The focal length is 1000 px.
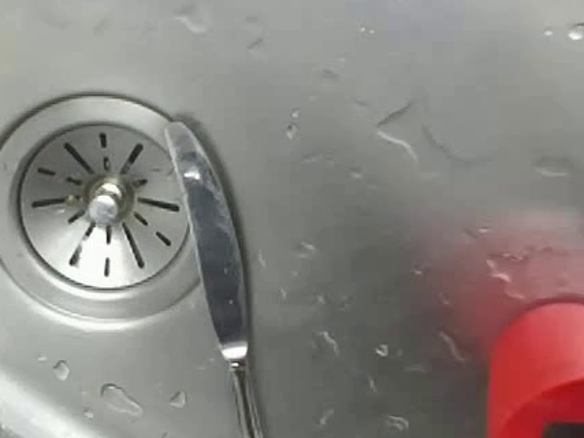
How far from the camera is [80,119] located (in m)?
0.45

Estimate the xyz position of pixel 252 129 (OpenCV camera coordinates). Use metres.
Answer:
(-0.018, -0.039, 0.450)

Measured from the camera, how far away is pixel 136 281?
18.92 inches

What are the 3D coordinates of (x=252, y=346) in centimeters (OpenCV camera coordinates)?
(-1.9, 6.2, 49.0)

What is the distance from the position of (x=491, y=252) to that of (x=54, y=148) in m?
0.20

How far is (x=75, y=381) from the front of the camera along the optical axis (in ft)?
1.63

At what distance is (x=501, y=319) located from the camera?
0.48 meters

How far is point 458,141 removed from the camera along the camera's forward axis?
447mm

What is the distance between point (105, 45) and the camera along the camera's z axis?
0.44 m

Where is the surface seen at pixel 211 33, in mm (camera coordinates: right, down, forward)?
(-35, -78, 435)

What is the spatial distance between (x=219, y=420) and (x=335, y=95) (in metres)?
0.17

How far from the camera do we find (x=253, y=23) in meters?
0.43

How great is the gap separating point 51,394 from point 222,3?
8.29 inches

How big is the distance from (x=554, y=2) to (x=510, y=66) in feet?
0.09

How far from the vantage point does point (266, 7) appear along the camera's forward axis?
43.1 centimetres

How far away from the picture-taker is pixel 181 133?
17.78 inches

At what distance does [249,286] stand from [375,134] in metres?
0.09
